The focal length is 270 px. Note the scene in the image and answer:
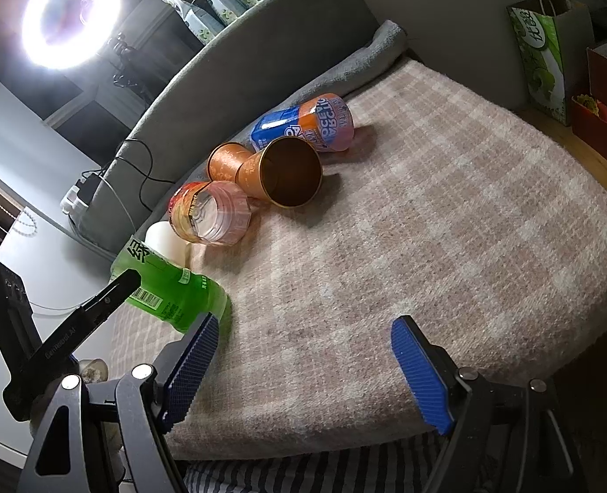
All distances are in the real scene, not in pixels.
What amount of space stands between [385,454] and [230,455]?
155mm

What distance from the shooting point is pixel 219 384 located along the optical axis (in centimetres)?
22.4

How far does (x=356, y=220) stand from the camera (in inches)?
8.76

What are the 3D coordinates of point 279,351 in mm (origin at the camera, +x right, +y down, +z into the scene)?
(-19, 83, 203)

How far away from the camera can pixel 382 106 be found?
283 mm

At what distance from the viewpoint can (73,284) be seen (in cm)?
53.3

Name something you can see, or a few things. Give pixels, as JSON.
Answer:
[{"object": "ring light", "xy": [69, 17]}, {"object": "green bag", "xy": [543, 52]}]

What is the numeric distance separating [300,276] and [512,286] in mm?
164

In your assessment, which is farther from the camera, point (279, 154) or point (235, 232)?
point (235, 232)

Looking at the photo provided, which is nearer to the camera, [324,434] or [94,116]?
[324,434]

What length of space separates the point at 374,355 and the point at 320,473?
0.174 m

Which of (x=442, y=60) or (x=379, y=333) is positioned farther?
(x=442, y=60)

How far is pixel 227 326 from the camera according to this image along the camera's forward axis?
257mm

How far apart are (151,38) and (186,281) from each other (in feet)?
4.047

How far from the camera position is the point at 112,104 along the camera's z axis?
902mm

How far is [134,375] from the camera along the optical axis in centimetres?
6.8

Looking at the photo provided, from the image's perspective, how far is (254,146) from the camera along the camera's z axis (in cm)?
32.6

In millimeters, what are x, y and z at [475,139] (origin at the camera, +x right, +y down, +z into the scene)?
(141, -88, 178)
